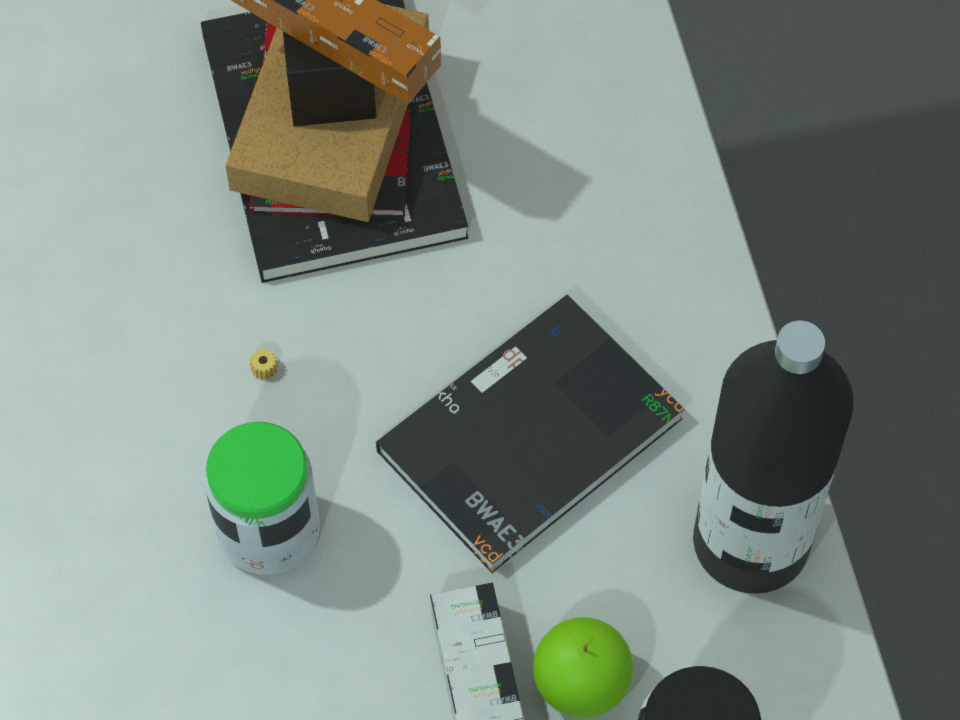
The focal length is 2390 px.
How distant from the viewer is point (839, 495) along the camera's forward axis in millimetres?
2622

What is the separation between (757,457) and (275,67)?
56.4cm

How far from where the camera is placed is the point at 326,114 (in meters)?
1.868

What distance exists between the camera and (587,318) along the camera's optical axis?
1856mm

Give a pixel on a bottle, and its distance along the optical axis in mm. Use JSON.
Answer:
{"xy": [771, 460], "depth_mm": 1570}

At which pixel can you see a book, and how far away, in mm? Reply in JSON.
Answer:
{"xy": [529, 432], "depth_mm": 1809}

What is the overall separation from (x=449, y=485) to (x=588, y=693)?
0.207m

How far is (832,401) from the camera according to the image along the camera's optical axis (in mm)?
1552

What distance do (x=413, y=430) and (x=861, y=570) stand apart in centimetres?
91.5

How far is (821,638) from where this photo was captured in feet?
5.742

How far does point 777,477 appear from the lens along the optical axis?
158.9 cm

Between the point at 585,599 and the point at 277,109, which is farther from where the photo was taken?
the point at 277,109

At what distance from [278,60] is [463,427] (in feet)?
1.118

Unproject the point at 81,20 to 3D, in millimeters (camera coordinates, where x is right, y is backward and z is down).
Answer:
(-336, -2011, -286)

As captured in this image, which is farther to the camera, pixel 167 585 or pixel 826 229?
pixel 826 229

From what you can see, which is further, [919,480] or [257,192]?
[919,480]

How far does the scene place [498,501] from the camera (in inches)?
70.17

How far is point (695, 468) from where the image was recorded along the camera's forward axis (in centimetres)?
181.5

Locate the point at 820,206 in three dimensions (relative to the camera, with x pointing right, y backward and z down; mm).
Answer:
(399, -2797, -180)
